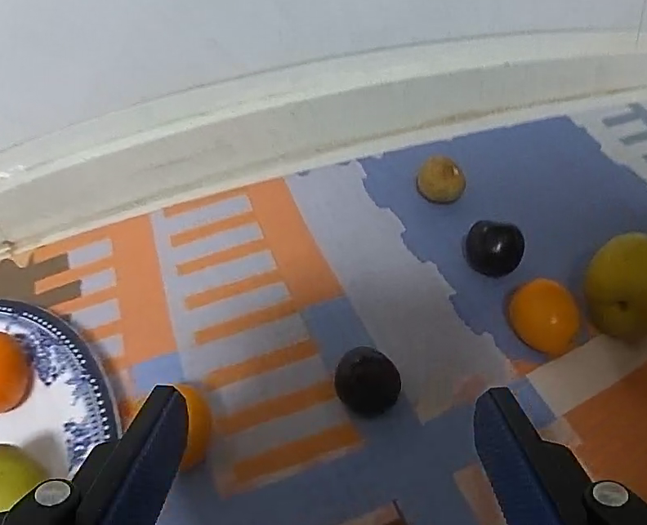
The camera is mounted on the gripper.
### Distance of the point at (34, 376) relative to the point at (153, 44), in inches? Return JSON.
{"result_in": 7.8}

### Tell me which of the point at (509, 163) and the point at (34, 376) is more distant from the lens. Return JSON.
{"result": "point at (509, 163)"}

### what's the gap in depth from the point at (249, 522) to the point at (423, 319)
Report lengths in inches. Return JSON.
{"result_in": 2.6}

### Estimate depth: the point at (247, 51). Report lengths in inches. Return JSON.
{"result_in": 11.6}

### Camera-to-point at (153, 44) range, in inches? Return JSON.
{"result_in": 10.5}

